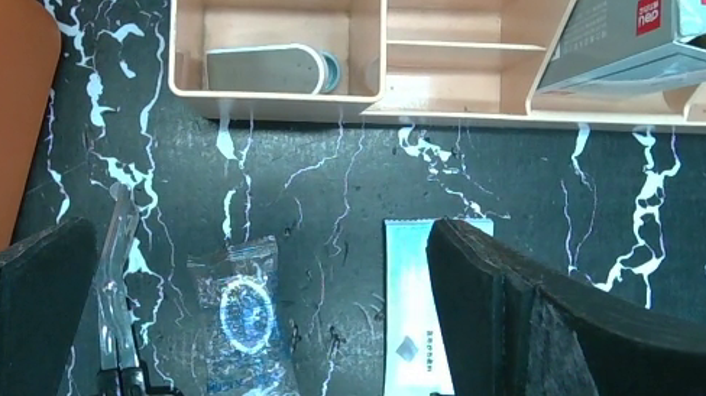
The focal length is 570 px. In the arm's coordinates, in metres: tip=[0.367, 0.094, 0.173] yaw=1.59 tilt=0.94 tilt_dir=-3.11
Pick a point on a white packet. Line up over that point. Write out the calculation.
White packet: at (417, 376)
Where the gripper would land: (270, 211)
Offset right in the image: about 0.080 m
Offset up in the image: about -0.090 m
Image right, in the arm's axes = (cos(yaw), sin(yaw)) = (cos(1.59), sin(1.59)) = (-0.019, 1.000)
Image up, in the arm's axes = (-sin(yaw), cos(yaw)) = (-1.000, -0.019)
Move = offset right * image right + offset up * image up = 0.080 * (-0.019, 1.000) + (-0.090) * (-1.000, -0.019) = (0.088, 0.082) m
Goal = tip + move = (0.367, 0.094) + (0.088, 0.082) = (0.455, 0.176) m
Distance to move = sqrt(0.088^2 + 0.082^2) = 0.120 m
Lined up already (within 0.02 m)? 0.120 >= 0.02, so no
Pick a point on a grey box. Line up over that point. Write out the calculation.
Grey box: at (669, 25)
Where the gripper would land: (270, 211)
Offset right in the image: about 0.128 m
Offset up in the image: about 0.063 m
Image right, in the arm's axes = (cos(yaw), sin(yaw)) = (cos(1.59), sin(1.59)) = (-0.019, 1.000)
Image up, in the arm's axes = (-sin(yaw), cos(yaw)) = (-1.000, -0.019)
Move = offset right * image right + offset up * image up = 0.128 * (-0.019, 1.000) + 0.063 * (-1.000, -0.019) = (-0.065, 0.127) m
Goal = tip + move = (0.367, 0.094) + (-0.065, 0.127) = (0.302, 0.221) m
Distance to move = sqrt((-0.065)^2 + 0.127^2) = 0.143 m
Lined up already (within 0.02 m)? 0.143 >= 0.02, so no
